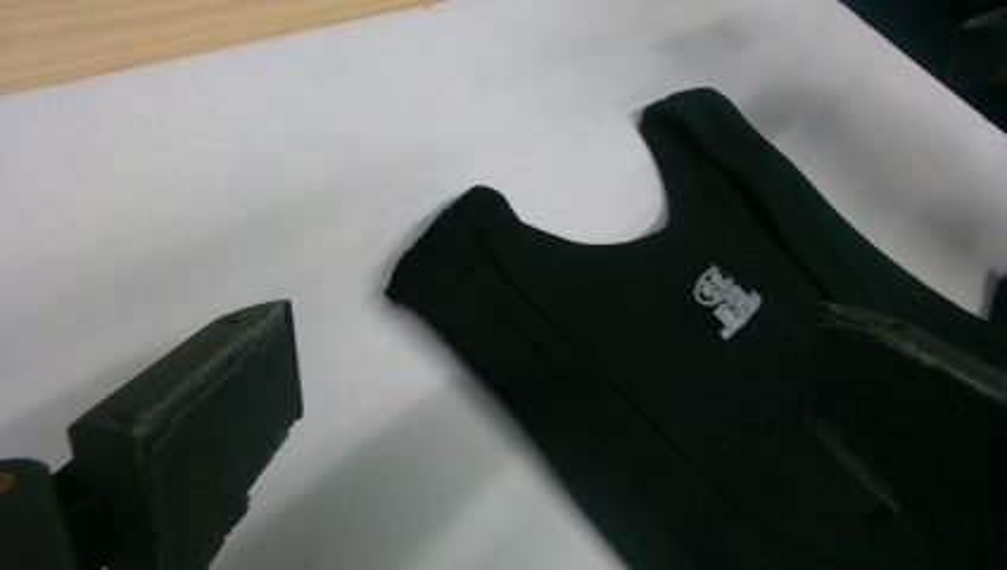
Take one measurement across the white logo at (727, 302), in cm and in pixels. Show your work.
Physical size ≈ 2.5 cm
Opposite edges: (700, 275), (747, 322)
Size in the image = √((747 − 700)² + (322 − 275)²) = 66 px
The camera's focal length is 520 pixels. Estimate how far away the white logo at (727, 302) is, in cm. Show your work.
Depth = focal length × physical size ÷ size in the image = 520 × 2.5 ÷ 66 = 19.7 cm
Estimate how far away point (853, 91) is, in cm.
35.5
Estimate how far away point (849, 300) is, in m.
0.226
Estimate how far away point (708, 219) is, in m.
0.221
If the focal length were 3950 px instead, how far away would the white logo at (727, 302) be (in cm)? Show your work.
Depth = focal length × physical size ÷ size in the image = 3950 × 2.5 ÷ 66 = 149.6 cm
